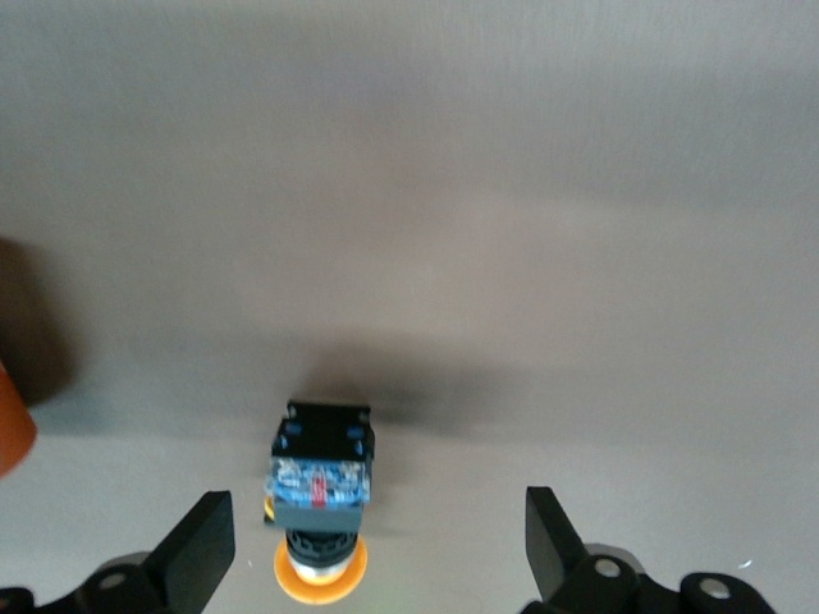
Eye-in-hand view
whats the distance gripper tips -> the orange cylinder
0.128 m.

